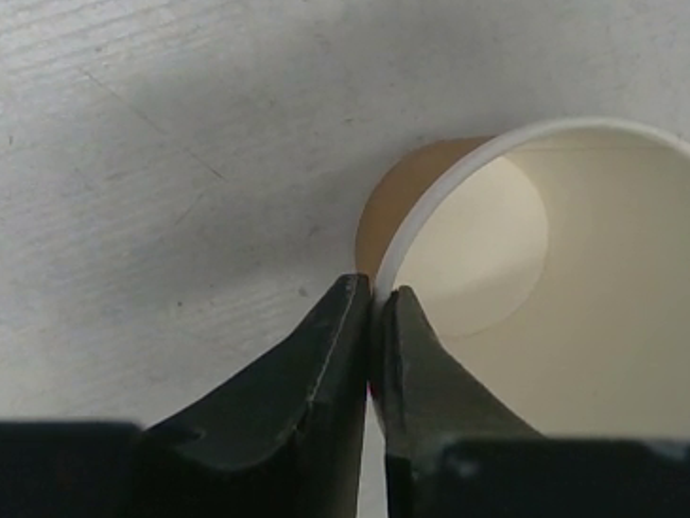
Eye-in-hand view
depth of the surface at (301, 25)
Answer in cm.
21.5
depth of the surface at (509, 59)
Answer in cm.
23.2
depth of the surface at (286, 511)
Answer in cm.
5.1
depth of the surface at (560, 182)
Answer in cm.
20.6
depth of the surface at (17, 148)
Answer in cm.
20.5
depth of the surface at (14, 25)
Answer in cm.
19.7
